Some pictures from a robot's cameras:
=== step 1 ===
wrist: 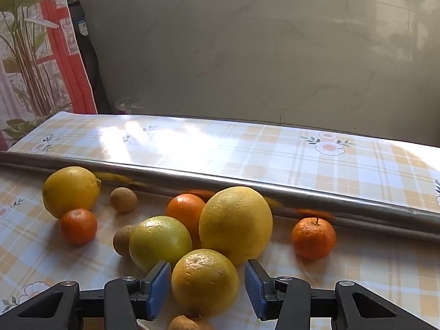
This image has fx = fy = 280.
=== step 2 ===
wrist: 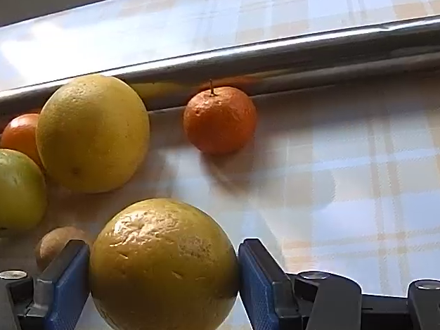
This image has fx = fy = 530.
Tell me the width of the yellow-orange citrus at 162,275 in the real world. about 3.9 cm
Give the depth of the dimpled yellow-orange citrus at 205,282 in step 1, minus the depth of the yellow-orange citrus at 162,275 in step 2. 4.8 cm
